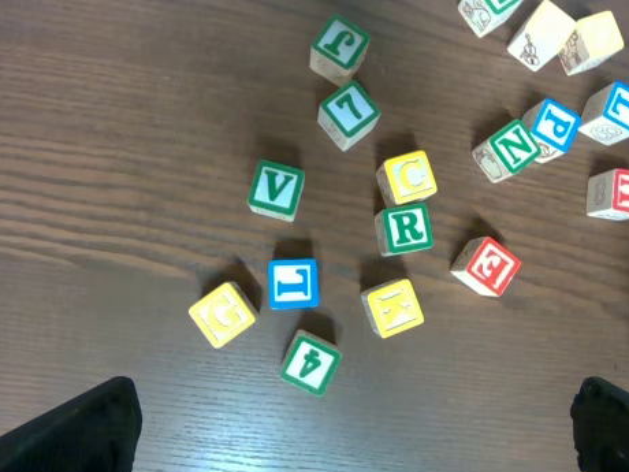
Query: Camera distance of the cube seen at <222, 313>? Reply in plain English.
Result: I'd estimate 271 millimetres.
Query: The gripper needs to line up with the cube seen at <222, 313>; what side-to-side move does that take? Reply in plain English.
Result: 79 millimetres to the left, approximately.
